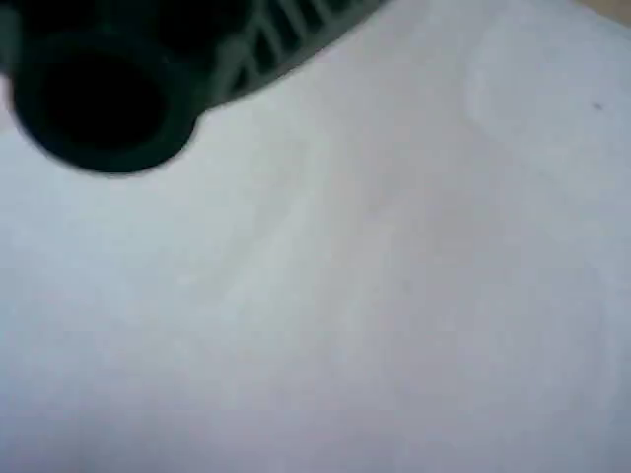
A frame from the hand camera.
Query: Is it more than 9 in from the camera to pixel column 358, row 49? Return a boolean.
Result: false
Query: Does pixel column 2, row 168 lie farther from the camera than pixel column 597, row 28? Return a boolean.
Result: true
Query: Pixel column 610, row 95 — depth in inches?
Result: 7
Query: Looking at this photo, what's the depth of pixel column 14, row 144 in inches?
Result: 7
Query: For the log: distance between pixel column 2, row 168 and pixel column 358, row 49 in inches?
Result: 6
